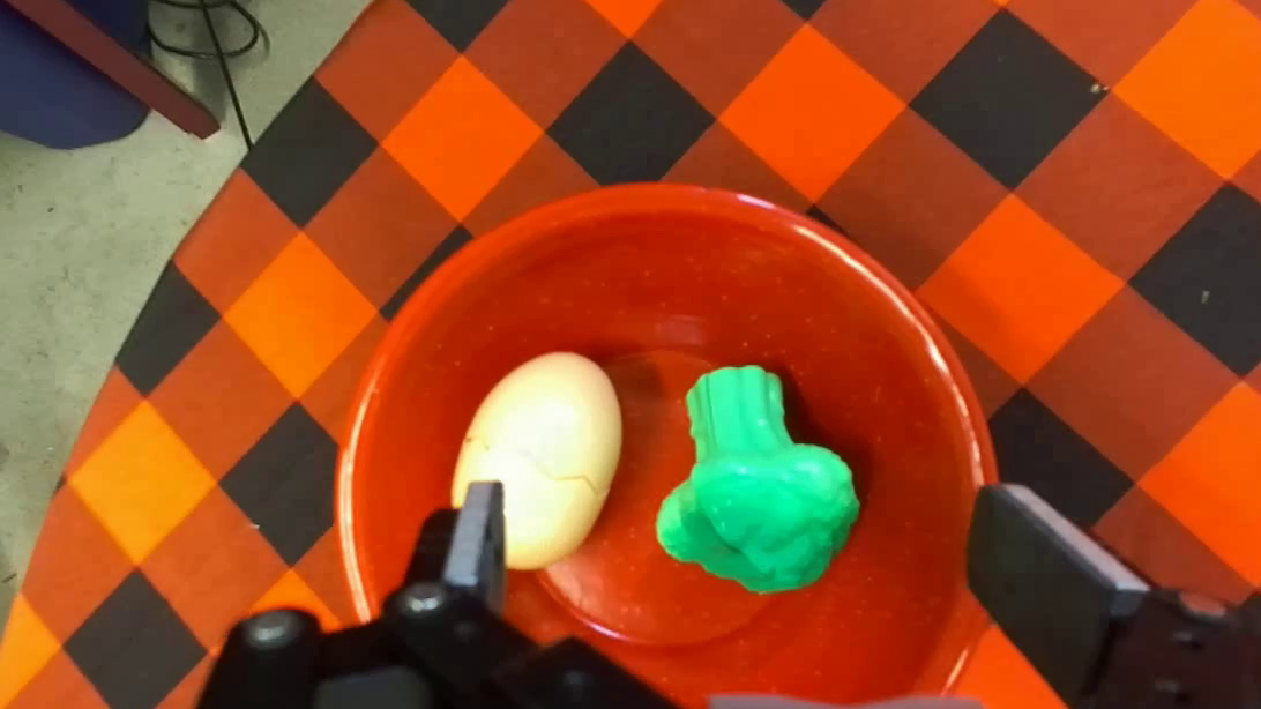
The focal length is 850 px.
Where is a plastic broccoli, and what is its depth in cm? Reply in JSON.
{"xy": [754, 521], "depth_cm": 20.4}
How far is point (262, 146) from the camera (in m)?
0.294
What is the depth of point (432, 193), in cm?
28.1
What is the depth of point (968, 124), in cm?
25.2
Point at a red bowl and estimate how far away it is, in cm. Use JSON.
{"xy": [678, 281], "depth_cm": 23.5}
